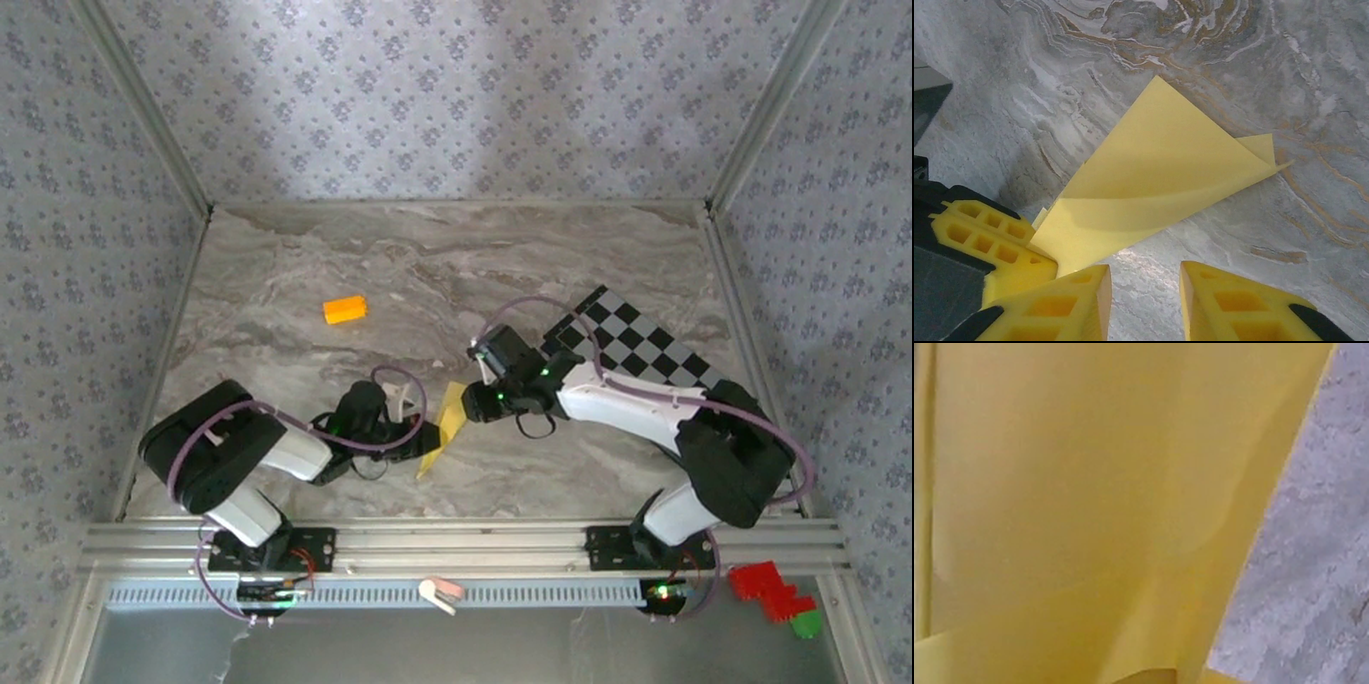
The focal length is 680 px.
Question: the depth at the paper at (x=1154, y=352)? Roughly is fine. Spell it out.
Answer: Four inches

Question: Please determine how far apart the paper at (x=1154, y=352) and the point at (x=1323, y=588) are. Roughly is fine. Spell it out.
Answer: Four inches

Question: I need to know if the point at (x=1204, y=579) is closer than 2 inches to the camera. Answer yes or no.
Answer: No

Question: Distance of the point at (x=1328, y=394) relative to the point at (x=1123, y=409)? Roughly is fine. Spell it out.
Answer: Four inches

Question: Give me the depth of the point at (x=1328, y=394). Roughly is fine. Spell it out.
Answer: Seven inches

Question: From the camera, how far is the point at (x=1244, y=631)? Roughly is fine. Spell it out.
Answer: Six inches

